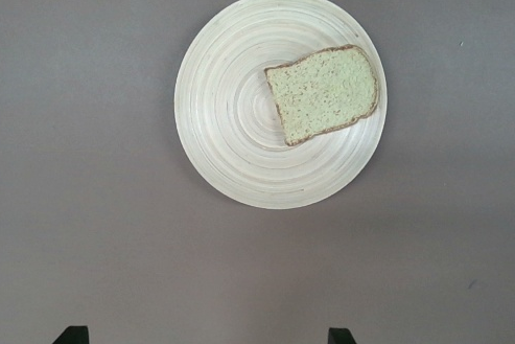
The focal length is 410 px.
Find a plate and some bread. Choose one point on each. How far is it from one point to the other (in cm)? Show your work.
Plate: pixel (229, 127), depth ≈ 61.1 cm
Bread: pixel (325, 90), depth ≈ 56.6 cm
Difference across the image ≈ 14.2 cm
Depth difference = 61.1 - 56.6 = 4.5 cm
Straight-line distance = √(difference across the image² + depth difference²) = √(14.2² + 4.5²) = 14.9 cm
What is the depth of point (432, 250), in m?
0.656
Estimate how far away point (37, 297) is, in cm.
71.2
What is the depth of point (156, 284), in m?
0.695
